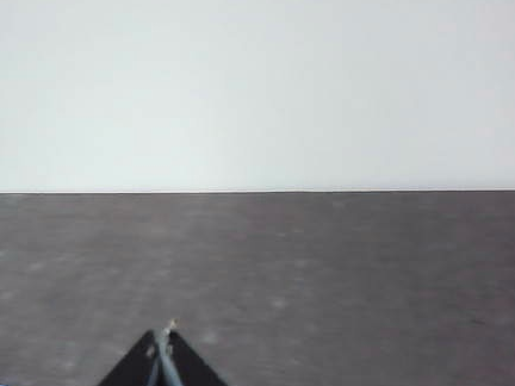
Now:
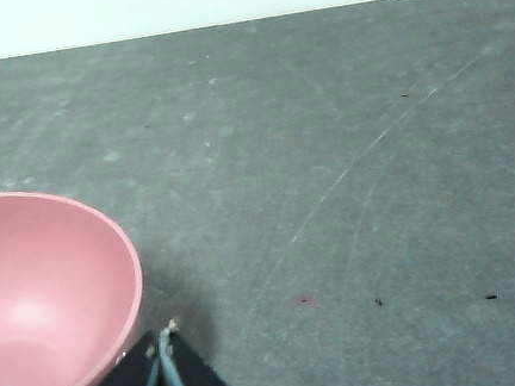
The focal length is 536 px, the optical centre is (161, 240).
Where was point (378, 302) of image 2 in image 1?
out of view
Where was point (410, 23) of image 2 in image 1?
[488, 228]
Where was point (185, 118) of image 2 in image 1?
[275, 304]
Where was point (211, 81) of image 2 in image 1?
[299, 263]
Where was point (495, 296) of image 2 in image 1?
out of view
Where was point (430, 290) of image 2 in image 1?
out of view
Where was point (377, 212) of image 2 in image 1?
out of view
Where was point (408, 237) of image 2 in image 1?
out of view
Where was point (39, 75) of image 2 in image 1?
[145, 222]
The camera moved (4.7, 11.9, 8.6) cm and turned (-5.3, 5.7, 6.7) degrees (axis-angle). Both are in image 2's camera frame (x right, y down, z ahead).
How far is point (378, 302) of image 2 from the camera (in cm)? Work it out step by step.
Match in image 1: out of view, so can't triangulate
Depth by eye ≈ 28.0 cm
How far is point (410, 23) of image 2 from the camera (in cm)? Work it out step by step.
Match in image 1: (488, 228)
Lens distortion: small
With the camera's turn undone = (488, 228) rotated by (5.3, -5.7, -6.7) degrees = (415, 147)
Shift in y = 147 - 23 = 124 px
Pixels from centre = 147 - 240 = -93 px
Depth = (focal length × move down - pixels from centre × move ahead) / shift = (536 × 11.9 - (-93) × 8.6) / 124 = (6378.4 - (-799.8)) / 124 = 7178.2 / 124 = 57.9 cm
